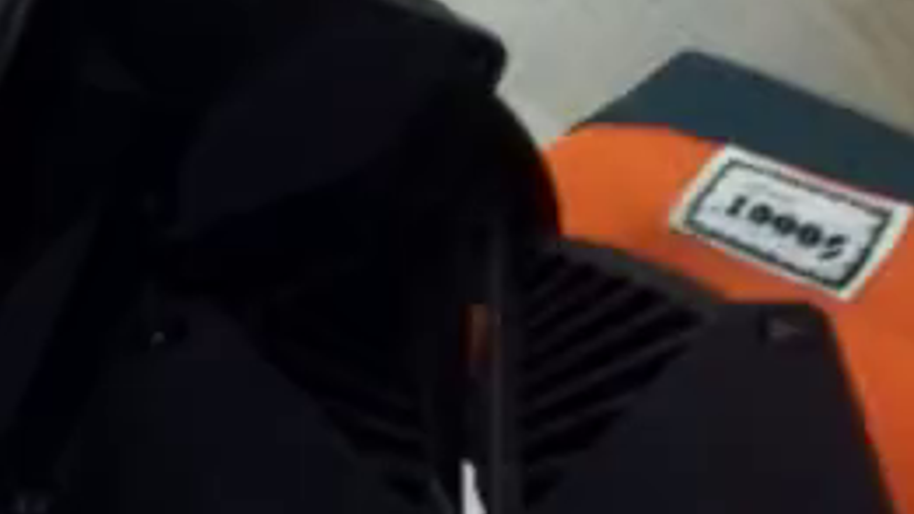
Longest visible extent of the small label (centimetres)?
3.5
